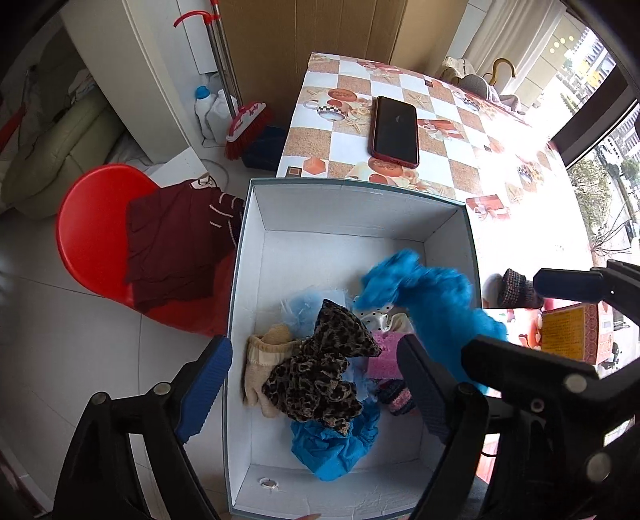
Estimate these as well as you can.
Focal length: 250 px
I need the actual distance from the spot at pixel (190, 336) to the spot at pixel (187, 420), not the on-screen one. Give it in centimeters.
approx 83.5cm
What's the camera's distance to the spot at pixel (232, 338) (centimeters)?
Its depth is about 16.4cm.
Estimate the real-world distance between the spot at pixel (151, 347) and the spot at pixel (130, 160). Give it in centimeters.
Roughly 97.3cm.
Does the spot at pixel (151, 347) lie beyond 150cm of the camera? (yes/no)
no
